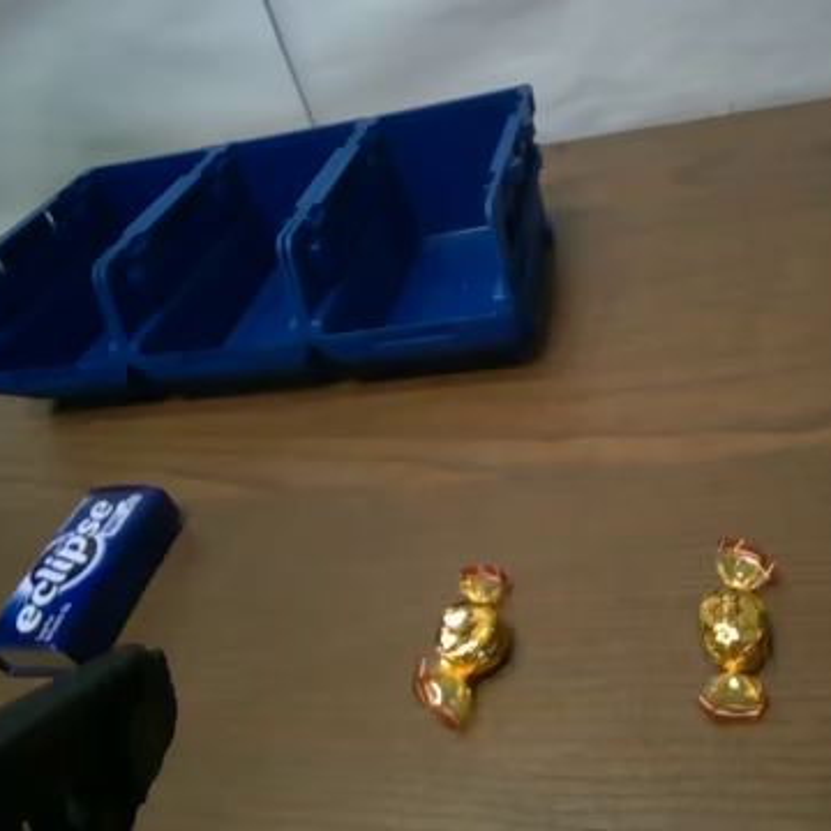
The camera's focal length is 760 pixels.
> Judging by the image, which way, down or up, should the tray at (x=257, y=243) go to reach the blue box at (x=77, y=575)?
down
> Looking at the tray at (x=257, y=243), would the blue box at (x=77, y=575) have to come closer to the camera or go farther from it to end up there?
farther
> Do the jaws appear to the right of the tray at (x=257, y=243)?
yep
